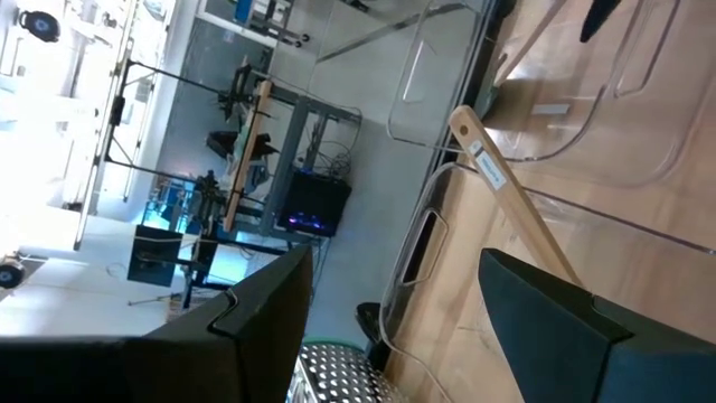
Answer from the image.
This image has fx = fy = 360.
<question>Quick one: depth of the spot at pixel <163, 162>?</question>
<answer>About 3.40 m</answer>
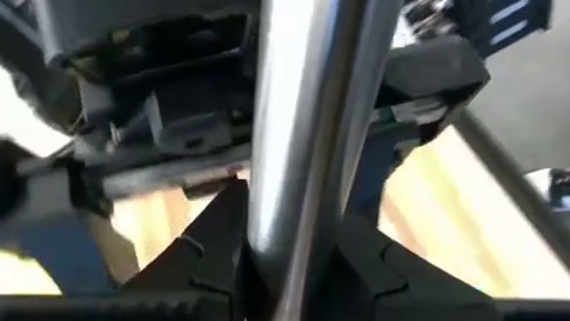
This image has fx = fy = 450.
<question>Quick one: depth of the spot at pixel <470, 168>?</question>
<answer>About 0.44 m</answer>
